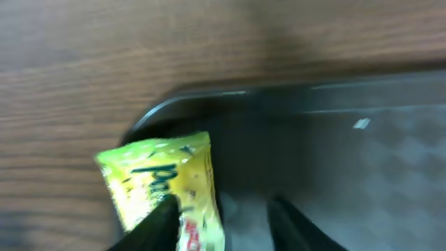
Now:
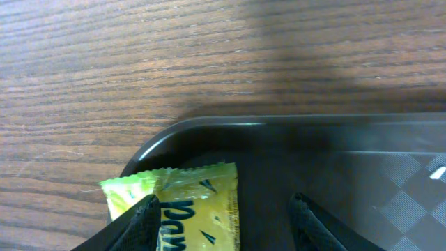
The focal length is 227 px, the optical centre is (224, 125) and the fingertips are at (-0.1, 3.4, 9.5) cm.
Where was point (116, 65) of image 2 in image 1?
[107, 54]
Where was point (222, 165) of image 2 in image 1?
[198, 133]
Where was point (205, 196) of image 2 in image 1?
[185, 159]
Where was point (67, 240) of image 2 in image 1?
[77, 204]
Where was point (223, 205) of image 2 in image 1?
[200, 165]
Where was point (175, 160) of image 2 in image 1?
[161, 130]
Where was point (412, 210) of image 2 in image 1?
[347, 154]
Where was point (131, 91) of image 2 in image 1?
[122, 76]
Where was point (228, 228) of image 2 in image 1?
[205, 183]
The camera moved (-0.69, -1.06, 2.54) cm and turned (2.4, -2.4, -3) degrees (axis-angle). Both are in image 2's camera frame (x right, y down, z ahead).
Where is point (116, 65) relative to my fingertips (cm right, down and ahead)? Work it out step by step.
In image 1: (107, 54)
Lens distortion: small
With the camera's turn undone = (107, 54) rotated by (-2.4, 2.4, 3) degrees = (124, 60)
Parallax in x = 124 - 116 = 8 px, too small to triangulate
Estimated depth: about 13.5 cm
Right of the camera = (x - centre x) * depth / focal length = (116 - 224) * 13.5 / 227 = -6.4 cm
Down from the camera = (y - centre y) * depth / focal length = (65 - 125) * 13.5 / 227 = -3.6 cm
From the fingertips = (right, down, depth) - fingertips = (-6.4, -3.6, 13.5) - (-0.1, 3.4, 9.5) = (-6.3, -7.0, 4.0) cm
Between the fingers? no
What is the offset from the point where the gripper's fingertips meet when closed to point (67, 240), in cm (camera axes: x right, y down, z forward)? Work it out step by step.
In image 1: (77, 204)
Lens distortion: small
With the camera's turn undone = (77, 204) rotated by (-2.4, 2.4, 3) degrees = (84, 205)
Parallax in y = 205 - 240 = -35 px
Pixels from centre = 205 - 125 = 80 px
Depth = (focal length * move down - pixels from centre * move ahead) / parallax = (227 * (-1.06) - 80 * 2.54) / (-35) = (-240.62 - 203.2) / (-35) = -443.82 / (-35) = 12.7 cm
Right of the camera = (x - centre x) * depth / focal length = (67 - 224) * 12.7 / 227 = -8.8 cm
Down from the camera = (y - centre y) * depth / focal length = (240 - 125) * 12.7 / 227 = 6.4 cm
From the fingertips = (right, down, depth) - fingertips = (-8.8, 6.4, 12.7) - (-0.1, 3.4, 9.5) = (-8.7, 3.0, 3.2) cm
Between the fingers? no
